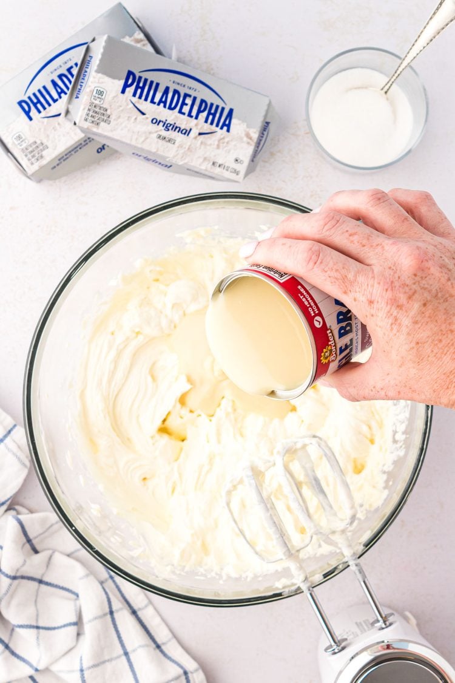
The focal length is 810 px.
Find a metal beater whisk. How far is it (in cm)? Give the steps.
Location: (301, 508)
Opposite edges: (276, 448), (344, 645)
Span in pixels = √((344 - 276)² + (645 - 448)²) = 208 px
Physical span ≈ 11.7 cm
Distance from the camera = focal length × physical span / span in pixels = 810 × 11.7 / 208 = 45.6 cm
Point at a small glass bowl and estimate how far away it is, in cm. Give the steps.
Location: (387, 69)
Opposite edges: (324, 64), (425, 125)
Span in pixels = √((425 - 324)² + (125 - 64)²) = 118 px
Physical span ≈ 7.3 cm
Distance from the camera = focal length × physical span / span in pixels = 810 × 7.3 / 118 = 50.1 cm
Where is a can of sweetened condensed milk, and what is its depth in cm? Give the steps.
Location: (279, 332)
Opposite edges: (207, 314), (364, 349)
Span in pixels = √((364 - 207)² + (349 - 314)²) = 161 px
Physical span ≈ 8.4 cm
Distance from the camera = focal length × physical span / span in pixels = 810 × 8.4 / 161 = 42.3 cm
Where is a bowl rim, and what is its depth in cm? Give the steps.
Location: (36, 454)
Opposite edges: (91, 246), (268, 601)
Span in pixels = √((268 - 91)² + (601 - 246)²) = 397 px
Physical span ≈ 23.5 cm
Distance from the camera = focal length × physical span / span in pixels = 810 × 23.5 / 397 = 47.9 cm
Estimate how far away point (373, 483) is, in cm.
50.1
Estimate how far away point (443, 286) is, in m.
0.381
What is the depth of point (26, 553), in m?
0.538
